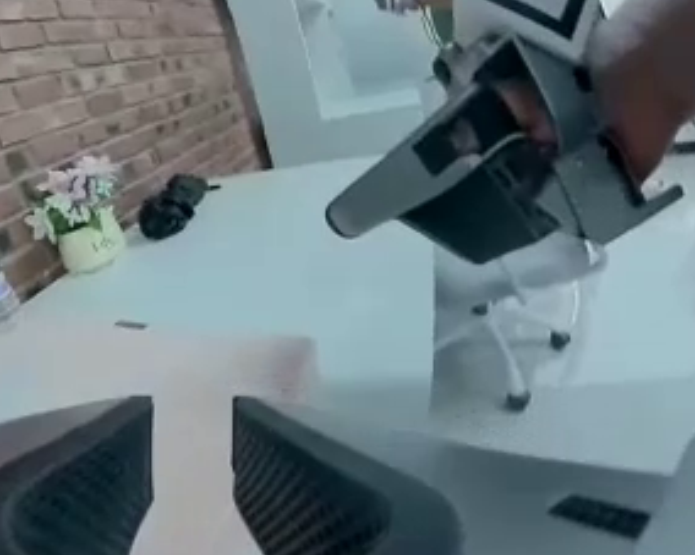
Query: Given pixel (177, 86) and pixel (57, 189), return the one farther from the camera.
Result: pixel (177, 86)
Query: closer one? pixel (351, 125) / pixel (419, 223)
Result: pixel (419, 223)
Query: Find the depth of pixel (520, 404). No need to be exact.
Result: 43 inches
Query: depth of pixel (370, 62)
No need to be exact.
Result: 83 inches
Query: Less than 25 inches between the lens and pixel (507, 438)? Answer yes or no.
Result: no
